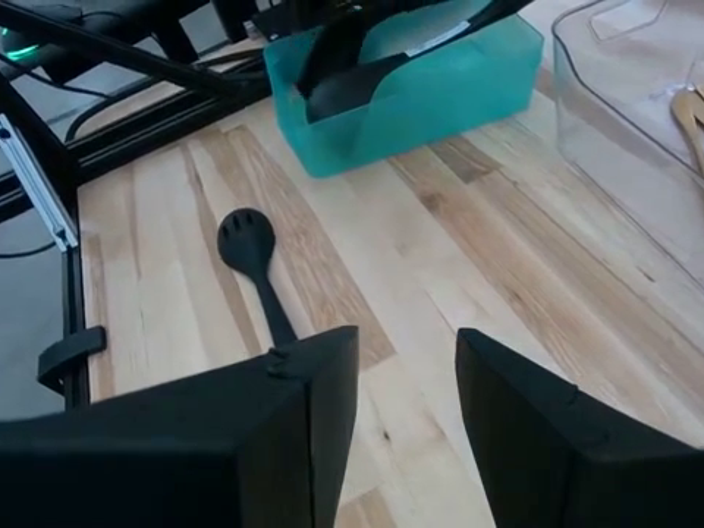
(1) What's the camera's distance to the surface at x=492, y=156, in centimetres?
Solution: 44.5 centimetres
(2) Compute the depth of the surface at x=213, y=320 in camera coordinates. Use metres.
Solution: 0.405 metres
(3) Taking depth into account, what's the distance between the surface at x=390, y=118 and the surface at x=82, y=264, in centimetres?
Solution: 34.8 centimetres
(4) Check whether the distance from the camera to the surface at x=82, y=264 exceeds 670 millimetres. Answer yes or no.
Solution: No
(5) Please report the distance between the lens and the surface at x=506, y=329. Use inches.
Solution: 13.1 inches
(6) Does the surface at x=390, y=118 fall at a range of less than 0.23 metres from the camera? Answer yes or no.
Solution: No
